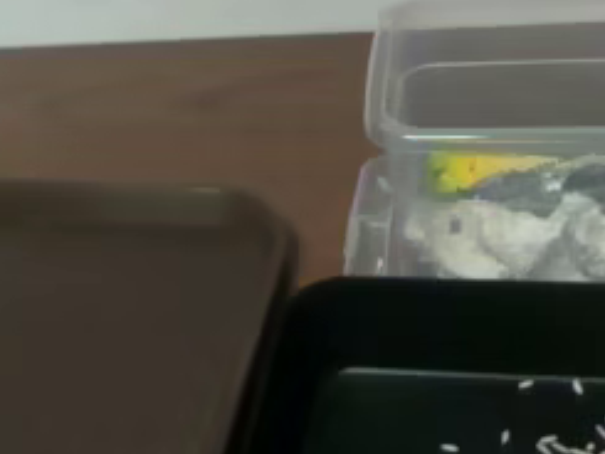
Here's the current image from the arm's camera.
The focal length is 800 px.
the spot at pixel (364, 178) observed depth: 43.0 centimeters
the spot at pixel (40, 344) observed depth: 35.6 centimeters
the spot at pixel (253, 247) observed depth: 39.8 centimeters
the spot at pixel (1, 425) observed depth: 32.3 centimeters
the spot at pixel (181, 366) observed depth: 33.9 centimeters
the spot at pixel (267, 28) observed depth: 61.1 centimeters
